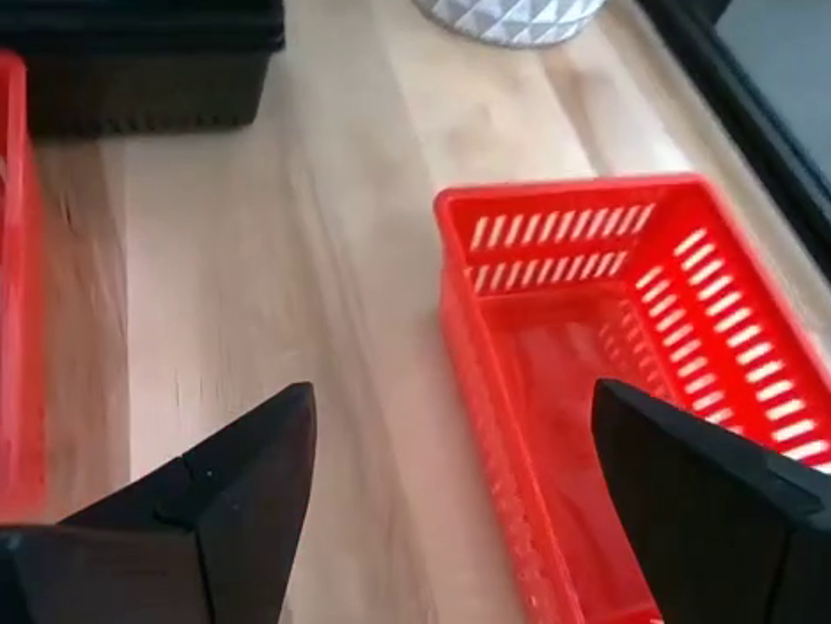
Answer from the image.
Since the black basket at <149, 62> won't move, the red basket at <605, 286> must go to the left in the image to meet it.
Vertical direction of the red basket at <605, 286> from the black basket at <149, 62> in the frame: down
